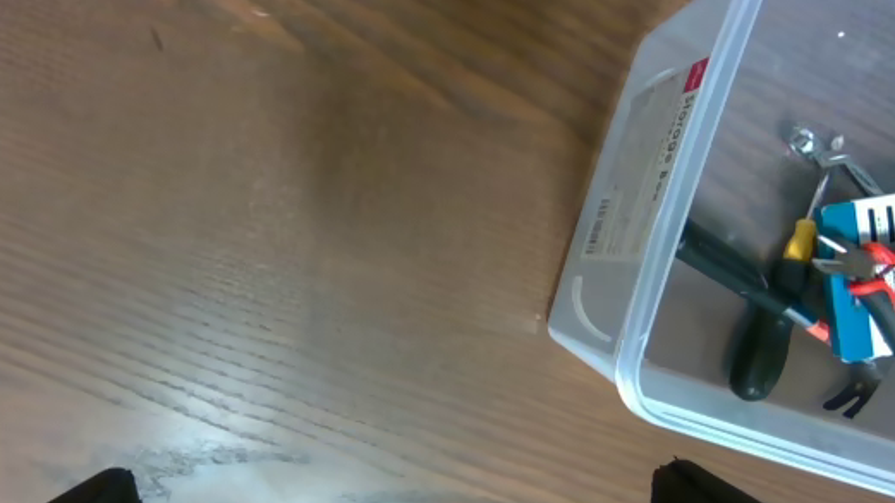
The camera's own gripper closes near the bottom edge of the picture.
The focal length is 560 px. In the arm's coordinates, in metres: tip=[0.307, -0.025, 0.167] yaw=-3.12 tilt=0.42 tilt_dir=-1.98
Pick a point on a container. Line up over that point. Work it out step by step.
Container: pixel (832, 54)
Going straight down, the gripper lands at: (346, 332)
Error right in the image ~ 0.259 m
Error up in the image ~ 0.148 m
Image right, in the arm's axes = (cos(yaw), sin(yaw)) = (cos(-3.12), sin(-3.12)) = (-1.000, -0.022)
Image up, in the arm's axes = (-sin(yaw), cos(yaw)) = (0.022, -1.000)
Move = error right * image right + error up * image up = 0.259 * (-1.000, -0.022) + 0.148 * (0.022, -1.000) = (-0.256, -0.154) m
Goal = tip + move = (0.307, -0.025) + (-0.256, -0.154) = (0.051, -0.179) m
Length of the move = sqrt((-0.256)**2 + (-0.154)**2) = 0.299 m
Lined up to begin with (within 0.02 m)? 0.299 >= 0.02, so no
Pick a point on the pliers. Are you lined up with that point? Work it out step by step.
Pliers: pixel (863, 263)
Going straight down, the gripper lands at: (346, 332)
Error right in the image ~ 0.232 m
Error up in the image ~ 0.037 m
Image right, in the arm's axes = (cos(yaw), sin(yaw)) = (cos(-3.12), sin(-3.12)) = (-1.000, -0.022)
Image up, in the arm's axes = (-sin(yaw), cos(yaw)) = (0.022, -1.000)
Move = error right * image right + error up * image up = 0.232 * (-1.000, -0.022) + 0.037 * (0.022, -1.000) = (-0.231, -0.042) m
Goal = tip + move = (0.307, -0.025) + (-0.231, -0.042) = (0.076, -0.067) m
Length of the move = sqrt((-0.231)**2 + (-0.042)**2) = 0.235 m
Lined up (within 0.02 m)? 0.235 >= 0.02, so no
